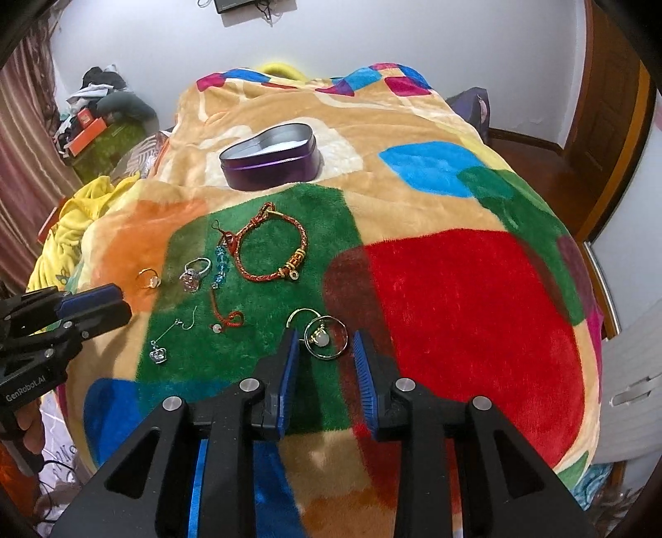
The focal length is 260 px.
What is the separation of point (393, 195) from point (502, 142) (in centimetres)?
182.9

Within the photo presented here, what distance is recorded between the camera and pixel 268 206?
0.185 meters

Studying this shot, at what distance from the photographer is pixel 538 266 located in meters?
0.123

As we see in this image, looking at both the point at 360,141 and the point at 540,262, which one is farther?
the point at 360,141

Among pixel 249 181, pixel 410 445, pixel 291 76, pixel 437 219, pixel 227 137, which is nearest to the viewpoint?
pixel 410 445

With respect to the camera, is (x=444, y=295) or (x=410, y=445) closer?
(x=410, y=445)

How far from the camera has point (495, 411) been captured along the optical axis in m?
0.057

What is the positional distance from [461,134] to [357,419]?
311 mm

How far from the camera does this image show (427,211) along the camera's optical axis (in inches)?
6.20

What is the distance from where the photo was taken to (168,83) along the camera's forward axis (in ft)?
3.515

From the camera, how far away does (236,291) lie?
0.152 metres

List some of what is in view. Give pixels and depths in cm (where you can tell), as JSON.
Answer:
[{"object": "fleece blanket", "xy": [455, 298], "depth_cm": 12.2}, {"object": "hoop earring", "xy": [326, 337]}]

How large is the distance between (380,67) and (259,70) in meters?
0.915

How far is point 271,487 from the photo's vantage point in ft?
0.277

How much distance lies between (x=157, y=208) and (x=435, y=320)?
0.276 metres

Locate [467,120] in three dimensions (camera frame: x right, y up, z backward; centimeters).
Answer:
(75.9, 80.2, -100.1)

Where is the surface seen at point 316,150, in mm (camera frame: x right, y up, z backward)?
(-6, 117, -223)

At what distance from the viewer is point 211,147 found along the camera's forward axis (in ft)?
1.026
